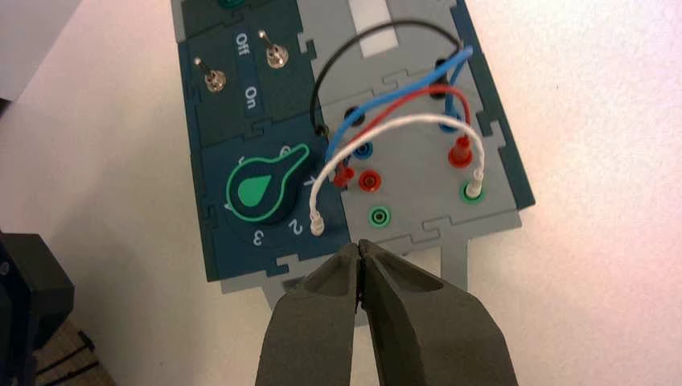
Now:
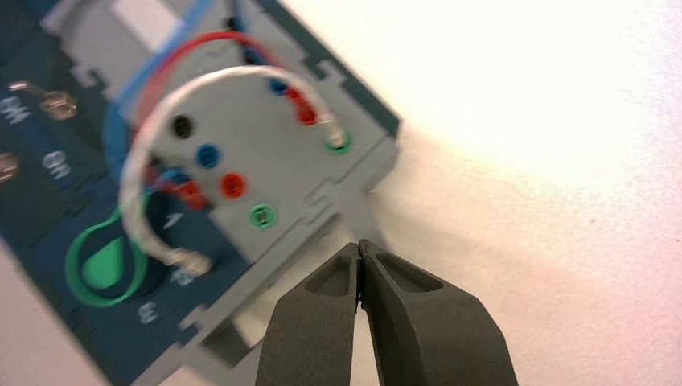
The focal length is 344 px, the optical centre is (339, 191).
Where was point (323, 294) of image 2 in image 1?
on the gripper
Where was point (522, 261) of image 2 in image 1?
out of view
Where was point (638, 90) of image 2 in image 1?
out of view
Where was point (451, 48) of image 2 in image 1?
out of view
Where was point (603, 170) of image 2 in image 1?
out of view
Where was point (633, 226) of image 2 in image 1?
out of view
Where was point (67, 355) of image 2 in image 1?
hidden
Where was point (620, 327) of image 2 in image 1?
out of view
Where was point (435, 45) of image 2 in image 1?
out of view
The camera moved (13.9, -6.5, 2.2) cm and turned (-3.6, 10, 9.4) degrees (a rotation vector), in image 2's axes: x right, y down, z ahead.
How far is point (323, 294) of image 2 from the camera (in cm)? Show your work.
Match in image 1: it moves with the camera, so can't triangulate
Depth ≈ 8.7 cm
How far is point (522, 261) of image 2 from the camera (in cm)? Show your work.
Match in image 1: out of view, so can't triangulate
Depth ≈ 24.7 cm
